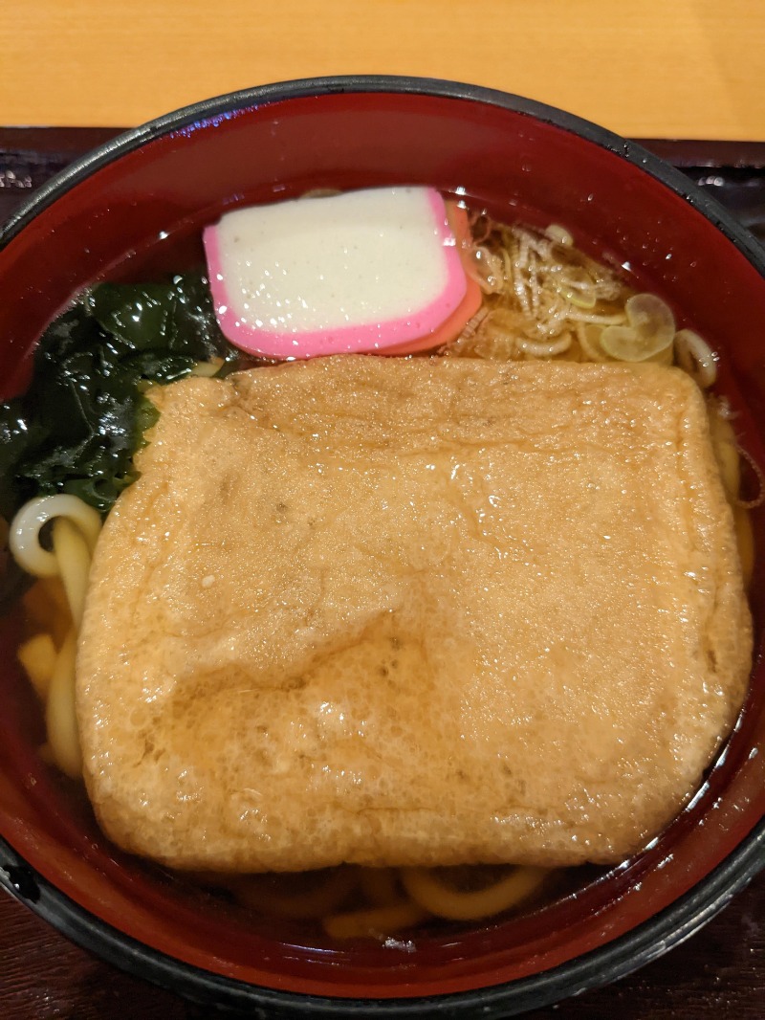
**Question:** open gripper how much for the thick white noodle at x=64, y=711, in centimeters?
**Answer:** 0.6 cm

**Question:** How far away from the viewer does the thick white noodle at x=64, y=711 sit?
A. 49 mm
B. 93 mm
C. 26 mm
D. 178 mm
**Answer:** D

